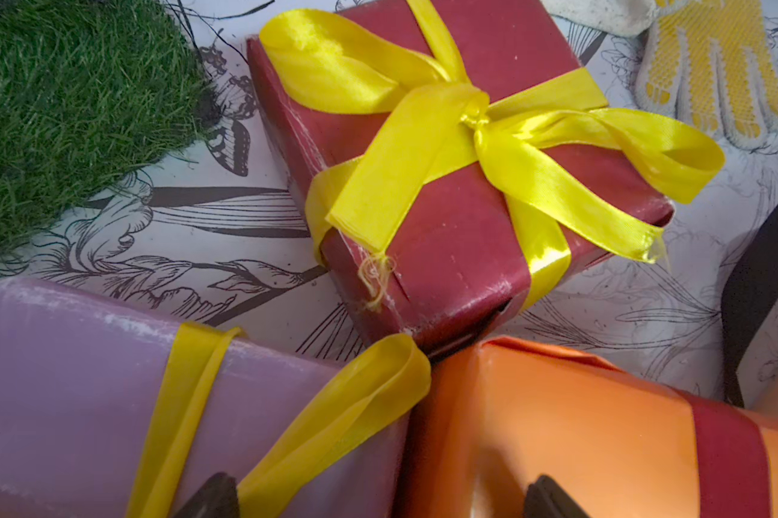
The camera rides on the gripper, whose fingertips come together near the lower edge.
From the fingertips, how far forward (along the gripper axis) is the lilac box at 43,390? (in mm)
about 23 mm
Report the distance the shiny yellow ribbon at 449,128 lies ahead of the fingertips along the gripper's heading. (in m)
about 0.074 m
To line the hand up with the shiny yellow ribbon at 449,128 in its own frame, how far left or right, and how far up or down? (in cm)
right: 2.2 cm, up: 6.7 cm
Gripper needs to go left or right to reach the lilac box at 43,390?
left
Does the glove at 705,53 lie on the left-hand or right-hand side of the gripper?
right
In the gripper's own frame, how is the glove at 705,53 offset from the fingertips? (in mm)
right: 239 mm, up: 86 mm, forward: 272 mm
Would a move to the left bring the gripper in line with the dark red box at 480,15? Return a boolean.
false
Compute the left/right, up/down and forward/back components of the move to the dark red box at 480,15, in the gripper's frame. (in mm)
right: 42 mm, up: 101 mm, forward: 141 mm
